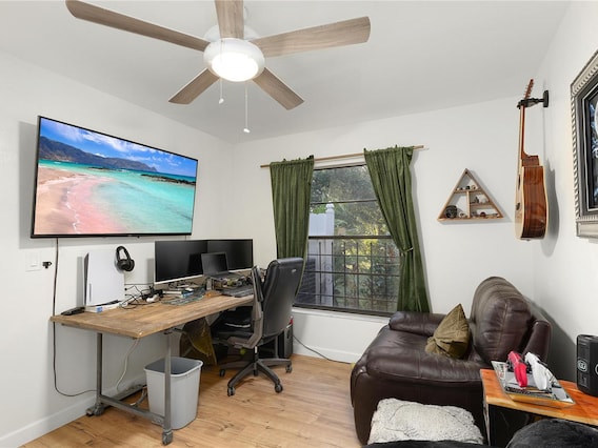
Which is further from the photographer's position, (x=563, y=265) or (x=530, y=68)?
(x=530, y=68)

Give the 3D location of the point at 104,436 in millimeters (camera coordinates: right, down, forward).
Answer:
(-1320, 1448, 2129)

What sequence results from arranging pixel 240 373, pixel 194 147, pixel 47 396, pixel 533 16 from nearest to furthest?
pixel 533 16, pixel 47 396, pixel 240 373, pixel 194 147

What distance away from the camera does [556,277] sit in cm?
206

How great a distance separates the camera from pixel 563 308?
1.91m

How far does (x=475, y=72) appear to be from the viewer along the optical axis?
2.39 meters

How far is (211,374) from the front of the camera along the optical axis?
10.1 feet

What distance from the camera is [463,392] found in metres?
1.77

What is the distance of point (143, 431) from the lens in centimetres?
218

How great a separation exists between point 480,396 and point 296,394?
1.46 m

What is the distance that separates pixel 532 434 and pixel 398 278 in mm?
2329

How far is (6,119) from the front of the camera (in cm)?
205

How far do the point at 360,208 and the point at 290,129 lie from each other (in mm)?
1217

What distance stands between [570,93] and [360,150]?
75.2 inches

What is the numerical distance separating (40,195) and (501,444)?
318 centimetres

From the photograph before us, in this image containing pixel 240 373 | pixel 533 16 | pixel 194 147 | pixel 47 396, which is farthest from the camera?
pixel 194 147

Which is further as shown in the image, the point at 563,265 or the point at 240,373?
the point at 240,373

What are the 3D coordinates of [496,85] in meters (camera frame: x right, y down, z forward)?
(1.62, -1.13, 2.61)

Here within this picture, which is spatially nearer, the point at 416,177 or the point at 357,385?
the point at 357,385

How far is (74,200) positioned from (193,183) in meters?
1.22

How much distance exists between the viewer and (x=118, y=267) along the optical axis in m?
2.61

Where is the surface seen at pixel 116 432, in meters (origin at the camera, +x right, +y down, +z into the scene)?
(-1.27, 1.45, 2.17)

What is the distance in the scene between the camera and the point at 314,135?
3.68 meters
